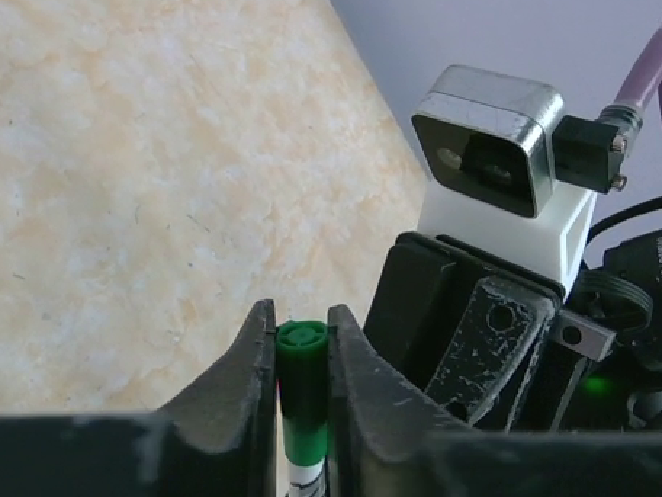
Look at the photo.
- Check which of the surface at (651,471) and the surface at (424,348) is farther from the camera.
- The surface at (424,348).
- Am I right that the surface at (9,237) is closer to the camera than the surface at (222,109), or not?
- Yes.
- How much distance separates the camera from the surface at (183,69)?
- Around 20.2 in.
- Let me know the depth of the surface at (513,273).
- Around 7.4 in.
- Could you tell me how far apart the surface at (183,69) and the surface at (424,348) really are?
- Around 16.3 in.
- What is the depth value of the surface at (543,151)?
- Around 6.6 in.
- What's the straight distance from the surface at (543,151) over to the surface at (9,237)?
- Around 13.2 in.
